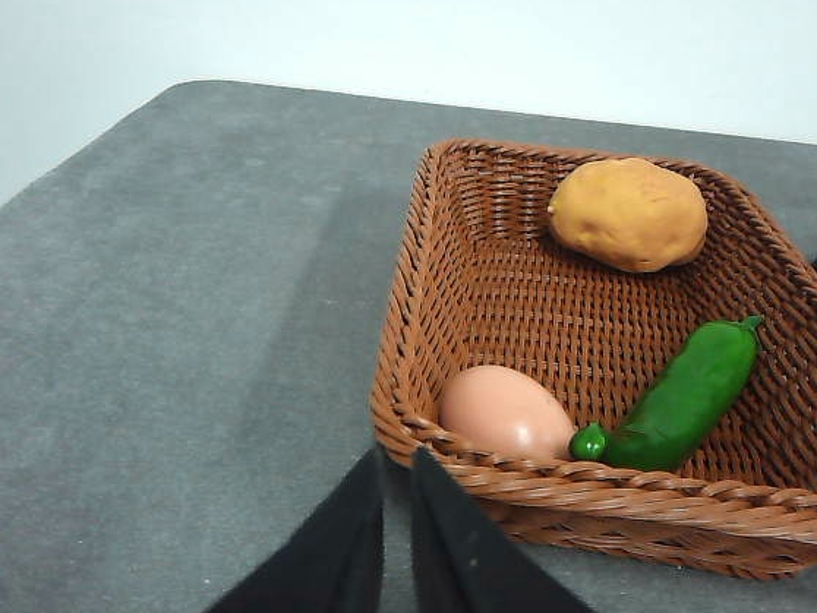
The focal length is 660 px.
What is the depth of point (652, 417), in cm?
25.7
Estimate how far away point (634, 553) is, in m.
0.239
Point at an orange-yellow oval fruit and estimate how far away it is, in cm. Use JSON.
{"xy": [628, 214], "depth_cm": 36.6}
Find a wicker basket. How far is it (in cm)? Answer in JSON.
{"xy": [423, 272], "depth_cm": 29.8}
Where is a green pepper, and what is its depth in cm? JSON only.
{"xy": [680, 397], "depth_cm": 26.8}
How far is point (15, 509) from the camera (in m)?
0.243
